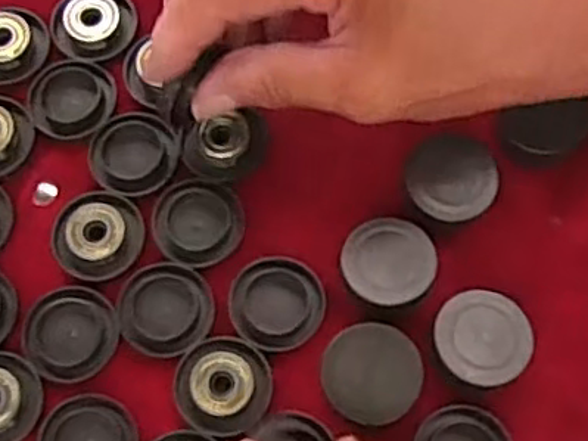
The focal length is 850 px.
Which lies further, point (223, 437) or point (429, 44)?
point (223, 437)

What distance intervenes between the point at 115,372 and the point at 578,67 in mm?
181

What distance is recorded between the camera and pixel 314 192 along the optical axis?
309 millimetres

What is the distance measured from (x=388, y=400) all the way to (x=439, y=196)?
7.4 centimetres

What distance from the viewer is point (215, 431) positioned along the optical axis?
0.28 meters

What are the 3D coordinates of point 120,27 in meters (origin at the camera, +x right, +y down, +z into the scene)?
(-0.069, -0.076, 0.335)

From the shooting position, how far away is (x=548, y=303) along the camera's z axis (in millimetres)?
303

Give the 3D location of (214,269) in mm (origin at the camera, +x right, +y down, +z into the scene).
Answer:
(-28, 17, 303)

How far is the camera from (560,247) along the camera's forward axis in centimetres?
30.9

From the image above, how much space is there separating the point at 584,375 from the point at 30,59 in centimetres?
24.0

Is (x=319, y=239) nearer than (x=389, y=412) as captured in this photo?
No

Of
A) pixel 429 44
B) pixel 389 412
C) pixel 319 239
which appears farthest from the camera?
pixel 319 239

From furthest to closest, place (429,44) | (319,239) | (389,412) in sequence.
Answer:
(319,239) → (389,412) → (429,44)

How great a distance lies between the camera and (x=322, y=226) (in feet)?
1.00

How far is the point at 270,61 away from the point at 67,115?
0.303ft

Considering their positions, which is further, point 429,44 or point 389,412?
point 389,412

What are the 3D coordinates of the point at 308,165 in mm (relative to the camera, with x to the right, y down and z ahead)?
(5, -20, 312)

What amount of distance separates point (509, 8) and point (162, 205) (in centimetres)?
13.8

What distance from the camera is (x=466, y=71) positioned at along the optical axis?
0.828ft

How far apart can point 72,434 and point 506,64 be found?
7.23 inches

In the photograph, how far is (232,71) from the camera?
0.28 m

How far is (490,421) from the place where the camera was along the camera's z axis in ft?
0.93

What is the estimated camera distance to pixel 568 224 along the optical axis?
311mm
